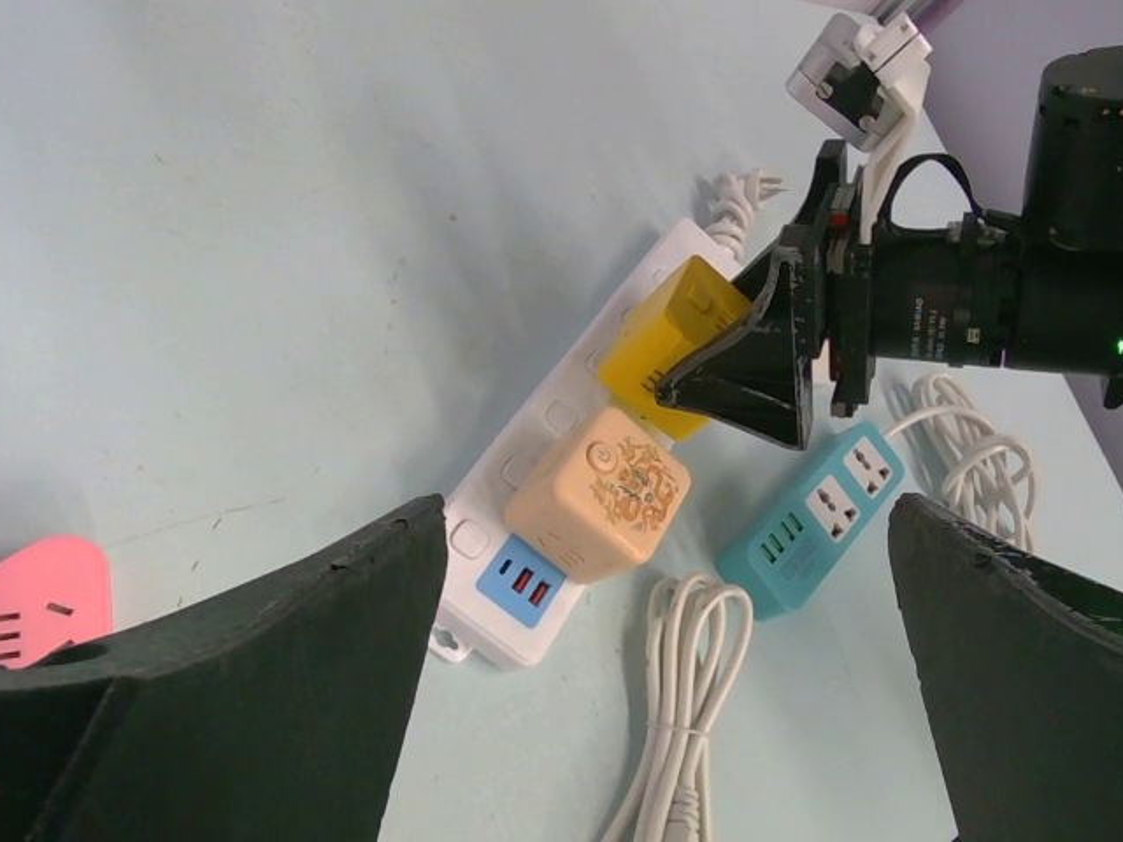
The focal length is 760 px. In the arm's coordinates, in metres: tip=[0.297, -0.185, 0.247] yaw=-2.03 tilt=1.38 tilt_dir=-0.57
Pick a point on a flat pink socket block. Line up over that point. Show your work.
Flat pink socket block: pixel (9, 604)
Going straight down, the gripper lands at: (395, 681)
Gap right in the picture ~ -0.135 m
Gap up in the picture ~ 0.010 m
Picture right, in the arm's axes = (cos(yaw), sin(yaw)) = (cos(-2.03), sin(-2.03)) = (-0.443, -0.896)
Picture up, in the arm's axes = (-sin(yaw), cos(yaw)) = (0.896, -0.443)
Move = gap right * picture right + gap up * picture up = -0.135 * (-0.443, -0.896) + 0.010 * (0.896, -0.443) = (0.069, 0.117) m
Goal = tip + move = (0.297, -0.185) + (0.069, 0.117) = (0.366, -0.068) m
Distance to move = sqrt(0.069**2 + 0.117**2) = 0.136 m
Lined up before moving (within 0.02 m)? 0.136 >= 0.02, so no
